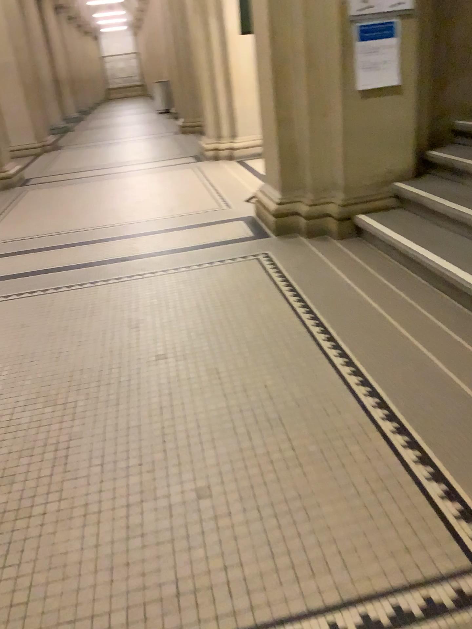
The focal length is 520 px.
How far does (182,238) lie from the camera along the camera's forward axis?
168 inches

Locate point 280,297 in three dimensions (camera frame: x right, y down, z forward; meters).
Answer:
(0.26, -0.06, 2.97)

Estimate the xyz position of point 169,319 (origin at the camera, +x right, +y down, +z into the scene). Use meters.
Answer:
(-0.36, 0.06, 2.87)

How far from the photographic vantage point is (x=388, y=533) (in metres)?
1.44

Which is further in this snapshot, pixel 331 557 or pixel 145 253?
pixel 145 253

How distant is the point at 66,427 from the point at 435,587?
140cm

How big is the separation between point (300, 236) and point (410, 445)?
239 cm

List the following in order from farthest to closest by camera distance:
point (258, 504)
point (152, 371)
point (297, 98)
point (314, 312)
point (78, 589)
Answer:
point (297, 98), point (314, 312), point (152, 371), point (258, 504), point (78, 589)

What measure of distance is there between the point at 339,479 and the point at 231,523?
0.37m

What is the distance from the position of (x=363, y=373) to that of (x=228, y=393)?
0.57 metres

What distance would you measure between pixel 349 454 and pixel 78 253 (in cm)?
311

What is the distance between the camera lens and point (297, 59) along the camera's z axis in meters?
3.58

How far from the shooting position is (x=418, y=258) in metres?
2.94

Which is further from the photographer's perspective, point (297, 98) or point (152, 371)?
point (297, 98)

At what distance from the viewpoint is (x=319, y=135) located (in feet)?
12.2

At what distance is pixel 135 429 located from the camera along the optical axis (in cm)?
198

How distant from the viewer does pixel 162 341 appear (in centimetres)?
263

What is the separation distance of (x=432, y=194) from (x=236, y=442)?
2.33m

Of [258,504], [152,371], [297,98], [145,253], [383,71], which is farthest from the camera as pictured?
[145,253]

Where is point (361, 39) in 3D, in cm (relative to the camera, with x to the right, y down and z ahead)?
(80, -169, 327)

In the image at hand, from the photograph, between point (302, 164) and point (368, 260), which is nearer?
point (368, 260)

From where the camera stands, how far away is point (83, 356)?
8.44 feet

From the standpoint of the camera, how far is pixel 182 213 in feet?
16.2
